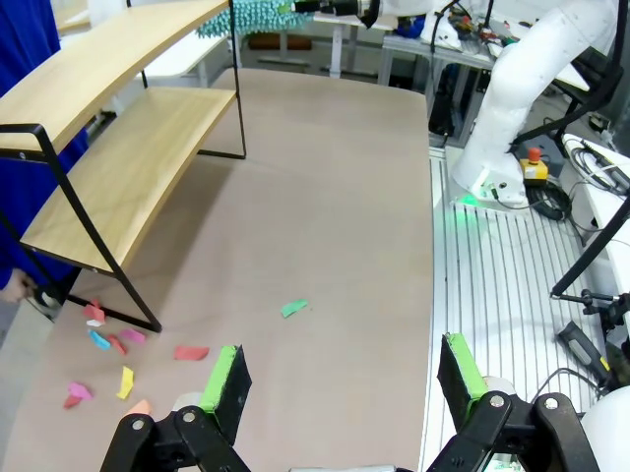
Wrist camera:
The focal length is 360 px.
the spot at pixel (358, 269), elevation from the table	0.0cm
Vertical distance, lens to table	48.3cm
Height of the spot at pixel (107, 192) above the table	16.2cm
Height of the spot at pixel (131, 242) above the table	16.2cm
